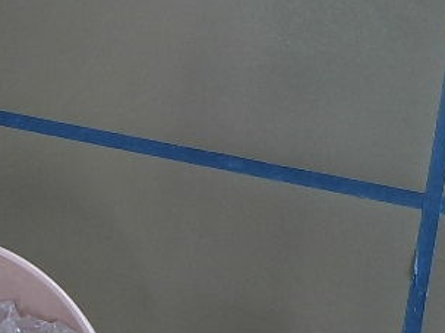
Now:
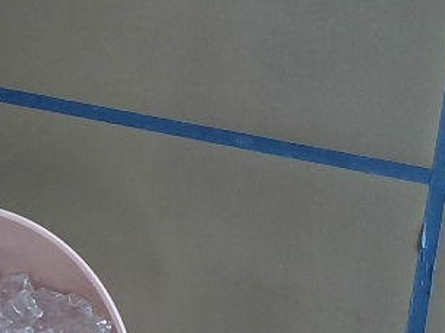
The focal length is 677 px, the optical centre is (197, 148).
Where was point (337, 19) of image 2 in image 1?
[329, 40]
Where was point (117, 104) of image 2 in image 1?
[106, 125]
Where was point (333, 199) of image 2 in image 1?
[324, 224]
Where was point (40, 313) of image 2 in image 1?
out of view
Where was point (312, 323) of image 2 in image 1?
out of view
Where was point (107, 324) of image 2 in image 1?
out of view
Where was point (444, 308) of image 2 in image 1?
out of view
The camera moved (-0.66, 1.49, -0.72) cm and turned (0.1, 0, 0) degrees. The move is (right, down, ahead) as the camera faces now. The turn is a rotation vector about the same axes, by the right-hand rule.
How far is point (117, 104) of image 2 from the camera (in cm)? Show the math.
Match in image 1: (106, 125)
Lens distortion: small
Without the rotation = (106, 125) rotated by (-0.1, 0, 0) degrees = (106, 126)
Disparity in y = 126 - 104 = 22 px
Pixels from centre = 126 - 148 = -22 px
Depth = (focal length * move down - pixels from centre * move ahead) / disparity = (677 * 1.49 - (-22) * (-0.72)) / 22 = (1008.73 - 15.84) / 22 = 992.89 / 22 = 45.1 cm
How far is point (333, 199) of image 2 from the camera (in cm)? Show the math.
Match in image 1: (324, 224)
Lens distortion: small
Without the rotation = (324, 224) rotated by (-0.1, 0, 0) degrees = (324, 225)
Disparity in y = 225 - 199 = 26 px
Pixels from centre = 225 - 148 = 77 px
Depth = (focal length * move down - pixels from centre * move ahead) / disparity = (677 * 1.49 - 77 * (-0.72)) / 26 = (1008.73 - (-55.44)) / 26 = 1064.17 / 26 = 40.9 cm
